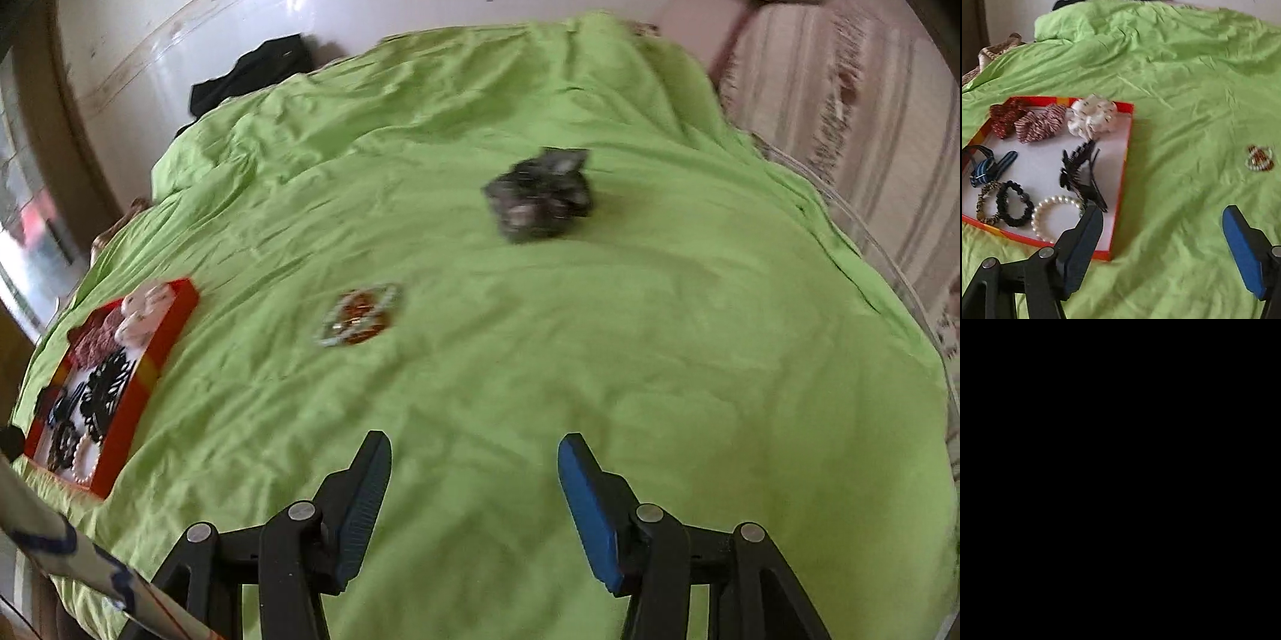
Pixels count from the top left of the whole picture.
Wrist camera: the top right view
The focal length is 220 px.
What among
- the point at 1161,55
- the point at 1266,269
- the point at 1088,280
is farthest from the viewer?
the point at 1161,55

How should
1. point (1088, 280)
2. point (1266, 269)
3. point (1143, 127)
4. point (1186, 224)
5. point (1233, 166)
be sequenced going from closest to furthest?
point (1266, 269) < point (1088, 280) < point (1186, 224) < point (1233, 166) < point (1143, 127)

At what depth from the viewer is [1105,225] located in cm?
23.9

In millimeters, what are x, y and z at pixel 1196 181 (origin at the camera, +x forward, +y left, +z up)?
(281, -103, -31)

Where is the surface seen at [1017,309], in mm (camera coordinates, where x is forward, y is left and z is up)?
(164, 117, -153)

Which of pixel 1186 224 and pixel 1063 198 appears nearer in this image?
pixel 1186 224

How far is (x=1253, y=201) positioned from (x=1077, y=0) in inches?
33.27

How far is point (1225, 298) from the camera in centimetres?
16.4

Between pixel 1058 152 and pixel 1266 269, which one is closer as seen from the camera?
pixel 1266 269

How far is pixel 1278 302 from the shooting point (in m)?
0.040

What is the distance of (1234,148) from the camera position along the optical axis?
32.4 centimetres

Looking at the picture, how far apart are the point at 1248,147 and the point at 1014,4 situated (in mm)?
1286

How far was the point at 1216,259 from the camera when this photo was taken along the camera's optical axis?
19.5 cm

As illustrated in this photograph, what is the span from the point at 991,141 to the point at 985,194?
0.370 ft

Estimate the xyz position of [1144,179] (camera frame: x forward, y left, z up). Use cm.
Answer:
(28.6, -3.0, -2.7)

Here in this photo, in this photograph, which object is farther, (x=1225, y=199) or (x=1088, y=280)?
(x=1225, y=199)

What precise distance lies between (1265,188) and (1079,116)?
1.009ft

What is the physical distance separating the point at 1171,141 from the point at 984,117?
0.381m

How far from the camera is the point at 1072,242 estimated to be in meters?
0.082

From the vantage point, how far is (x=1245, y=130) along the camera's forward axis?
35.8 cm

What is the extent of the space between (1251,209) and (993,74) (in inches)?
27.50

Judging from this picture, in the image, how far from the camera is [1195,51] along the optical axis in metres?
0.535

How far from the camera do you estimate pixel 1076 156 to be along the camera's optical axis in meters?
0.266
